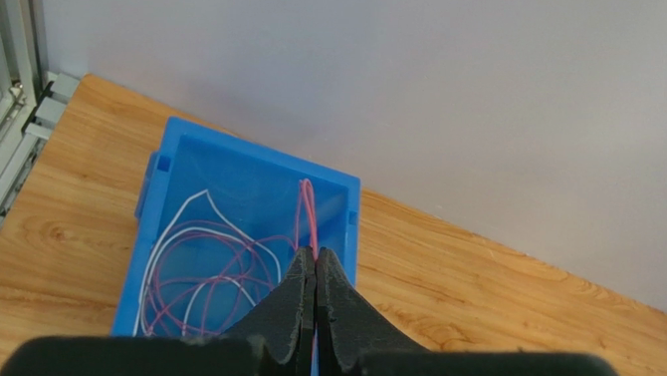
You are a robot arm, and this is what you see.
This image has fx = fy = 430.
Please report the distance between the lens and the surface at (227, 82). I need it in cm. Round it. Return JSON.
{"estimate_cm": 38}

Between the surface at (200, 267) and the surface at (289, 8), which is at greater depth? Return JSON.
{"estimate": "surface at (200, 267)"}

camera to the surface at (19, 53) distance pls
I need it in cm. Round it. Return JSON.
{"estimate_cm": 35}

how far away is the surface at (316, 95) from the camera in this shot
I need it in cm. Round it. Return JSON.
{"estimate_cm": 38}

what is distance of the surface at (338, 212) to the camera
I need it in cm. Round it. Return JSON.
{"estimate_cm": 34}

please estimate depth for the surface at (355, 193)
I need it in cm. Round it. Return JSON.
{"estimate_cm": 34}

